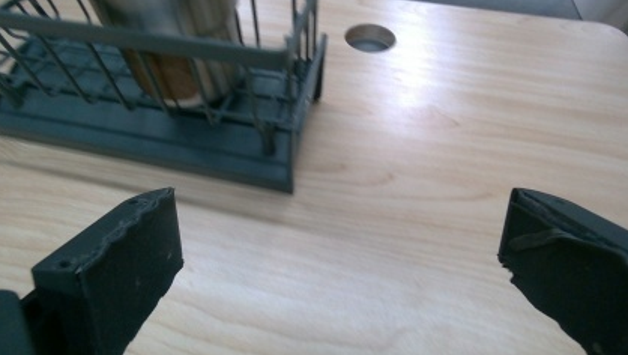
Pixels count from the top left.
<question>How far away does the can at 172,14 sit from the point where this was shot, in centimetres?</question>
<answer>About 14.8 centimeters</answer>
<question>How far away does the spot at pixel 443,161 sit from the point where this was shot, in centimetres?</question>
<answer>About 23.2 centimeters</answer>
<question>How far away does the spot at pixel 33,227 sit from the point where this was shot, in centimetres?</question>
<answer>About 19.9 centimeters</answer>
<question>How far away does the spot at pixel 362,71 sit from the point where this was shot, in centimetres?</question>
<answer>About 28.9 centimeters</answer>
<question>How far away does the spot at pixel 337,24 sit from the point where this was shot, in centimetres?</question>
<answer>About 33.2 centimeters</answer>
